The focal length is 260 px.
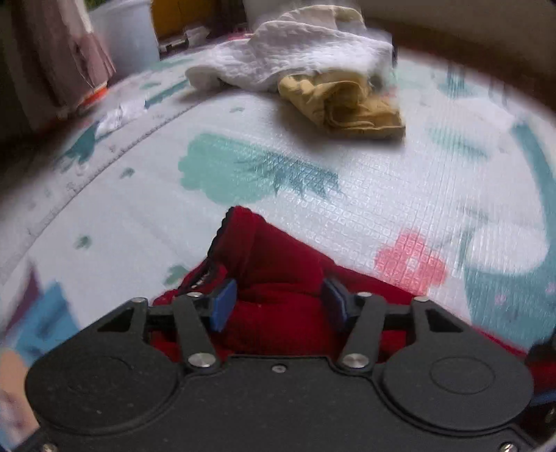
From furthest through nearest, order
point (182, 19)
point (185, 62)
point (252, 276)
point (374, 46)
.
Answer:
point (182, 19), point (185, 62), point (374, 46), point (252, 276)

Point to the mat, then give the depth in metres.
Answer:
(400, 195), 0.220 metres

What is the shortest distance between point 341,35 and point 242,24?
1055 millimetres

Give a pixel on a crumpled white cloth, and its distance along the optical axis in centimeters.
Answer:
(295, 52), 38.7 centimeters

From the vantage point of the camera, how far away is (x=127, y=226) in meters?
0.223

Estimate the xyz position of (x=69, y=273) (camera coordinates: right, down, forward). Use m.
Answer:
(-0.206, 0.047, 0.190)

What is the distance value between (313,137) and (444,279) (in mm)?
210

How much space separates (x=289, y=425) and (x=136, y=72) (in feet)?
3.843

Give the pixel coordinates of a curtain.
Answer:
(59, 59)

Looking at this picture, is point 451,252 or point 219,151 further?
point 219,151

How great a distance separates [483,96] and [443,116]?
0.895ft

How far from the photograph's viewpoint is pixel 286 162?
263mm

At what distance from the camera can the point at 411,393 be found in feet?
0.143

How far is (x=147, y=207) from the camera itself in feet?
0.784

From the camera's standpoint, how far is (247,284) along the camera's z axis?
5.36 inches

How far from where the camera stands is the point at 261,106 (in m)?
0.365

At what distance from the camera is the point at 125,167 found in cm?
29.7

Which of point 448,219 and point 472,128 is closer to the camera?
point 448,219

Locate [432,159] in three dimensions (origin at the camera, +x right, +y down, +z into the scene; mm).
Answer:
(176, -76, 254)

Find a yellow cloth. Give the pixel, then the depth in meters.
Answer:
(348,104), 0.265 meters

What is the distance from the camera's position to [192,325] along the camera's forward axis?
7.7cm
